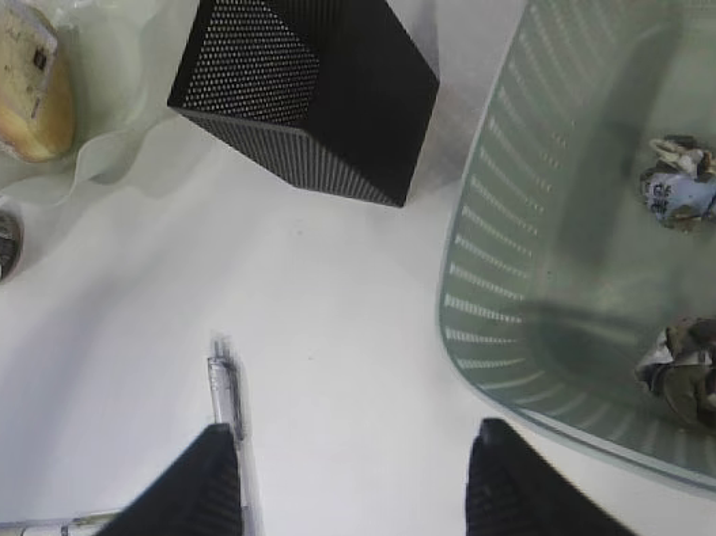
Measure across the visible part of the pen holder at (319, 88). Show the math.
Physical size ≈ 12.5 cm
Opposite edges: (187, 48), (428, 119)
Size in the image = √((428 - 187)² + (119 - 48)²) = 251 px
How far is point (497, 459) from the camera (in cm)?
10.1
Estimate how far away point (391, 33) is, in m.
0.294
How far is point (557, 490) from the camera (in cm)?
9.1
